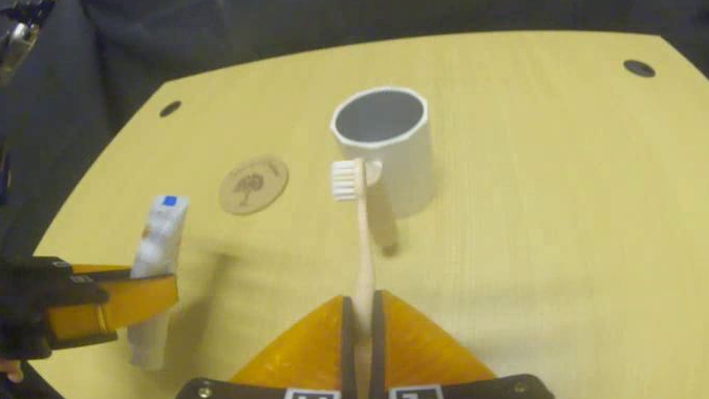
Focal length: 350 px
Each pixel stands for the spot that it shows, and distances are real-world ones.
Q1. Quick check: how far is the point at (243, 206) from the point at (589, 364)?
A1. Estimated: 14.7in.

Q2. Of the point at (471, 213) and the point at (300, 162), which one is farther from the camera?
A2. Looks like the point at (300, 162).

Q3. What's the camera's distance to the point at (387, 54)?
A3. Depth: 21.9in.

